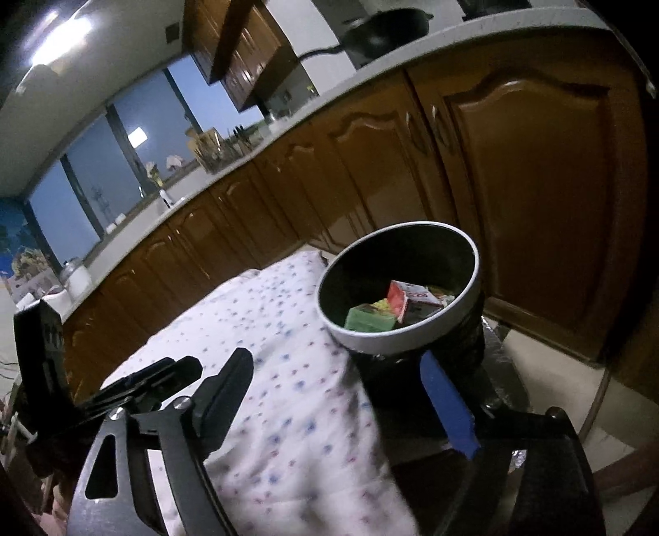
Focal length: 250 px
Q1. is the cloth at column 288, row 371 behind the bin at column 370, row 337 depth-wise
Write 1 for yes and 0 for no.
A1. 1

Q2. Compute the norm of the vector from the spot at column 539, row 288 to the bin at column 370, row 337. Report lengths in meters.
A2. Roughly 0.51 m in a straight line.

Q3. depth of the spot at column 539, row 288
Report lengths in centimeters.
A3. Approximately 46 cm.

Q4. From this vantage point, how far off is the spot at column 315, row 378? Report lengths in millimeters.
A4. Its depth is about 245 mm.

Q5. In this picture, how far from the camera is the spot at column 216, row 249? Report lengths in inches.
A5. Depth: 61 in.

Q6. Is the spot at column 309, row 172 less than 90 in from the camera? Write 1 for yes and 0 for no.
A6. 1

